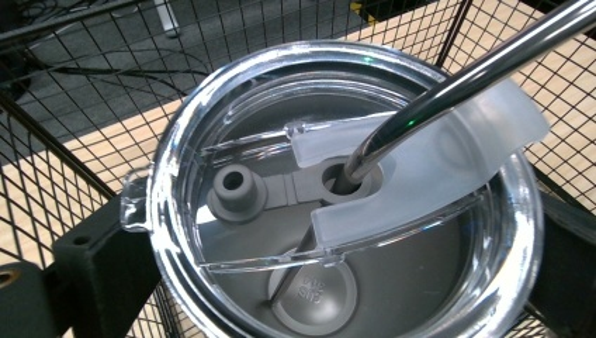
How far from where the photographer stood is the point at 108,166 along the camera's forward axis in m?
0.301

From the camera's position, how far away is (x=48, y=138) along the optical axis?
15.8 cm

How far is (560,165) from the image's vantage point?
0.272 meters

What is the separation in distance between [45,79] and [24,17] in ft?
1.671

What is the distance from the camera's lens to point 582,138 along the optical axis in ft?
0.945

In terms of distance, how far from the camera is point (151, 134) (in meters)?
0.315

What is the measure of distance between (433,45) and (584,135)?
179 mm

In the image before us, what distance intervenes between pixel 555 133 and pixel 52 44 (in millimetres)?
1875

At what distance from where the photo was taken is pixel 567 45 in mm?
365

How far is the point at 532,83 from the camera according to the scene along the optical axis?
0.330 metres

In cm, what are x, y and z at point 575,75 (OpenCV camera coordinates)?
(30.7, -10.4, 33.6)

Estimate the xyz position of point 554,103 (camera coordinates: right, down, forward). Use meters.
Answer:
(0.265, -0.068, 0.313)

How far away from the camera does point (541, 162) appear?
0.905 feet

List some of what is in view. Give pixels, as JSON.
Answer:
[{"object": "metal straw", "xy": [456, 85]}, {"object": "steel tumbler", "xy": [232, 282]}]
